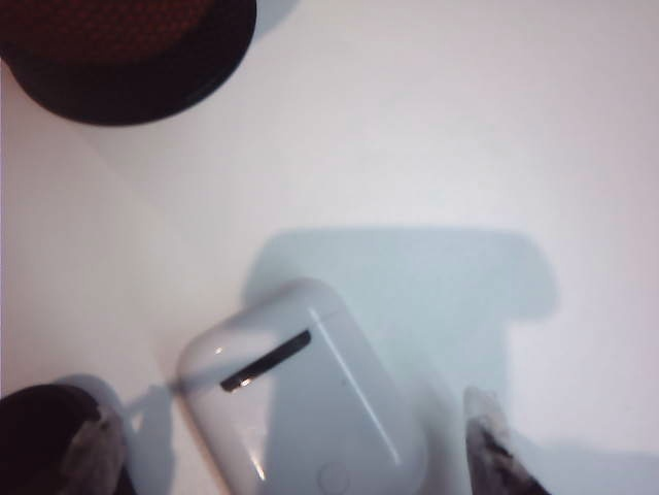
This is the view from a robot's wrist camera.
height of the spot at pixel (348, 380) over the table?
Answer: Its height is 2.0 cm.
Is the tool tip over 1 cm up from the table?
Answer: Yes.
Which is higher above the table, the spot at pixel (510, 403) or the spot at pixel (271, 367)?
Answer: The spot at pixel (271, 367) is higher.
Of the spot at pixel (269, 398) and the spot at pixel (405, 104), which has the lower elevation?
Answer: It's the spot at pixel (405, 104).
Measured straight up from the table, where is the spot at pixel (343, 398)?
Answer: It's 1.9 cm up.
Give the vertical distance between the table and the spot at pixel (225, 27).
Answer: It's 1.7 cm up.
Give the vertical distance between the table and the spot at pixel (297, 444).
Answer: Its height is 2.0 cm.
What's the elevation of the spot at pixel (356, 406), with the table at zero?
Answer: It's 1.9 cm up.
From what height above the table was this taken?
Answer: It's 13.4 cm up.
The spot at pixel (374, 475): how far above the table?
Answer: It's 1.8 cm up.
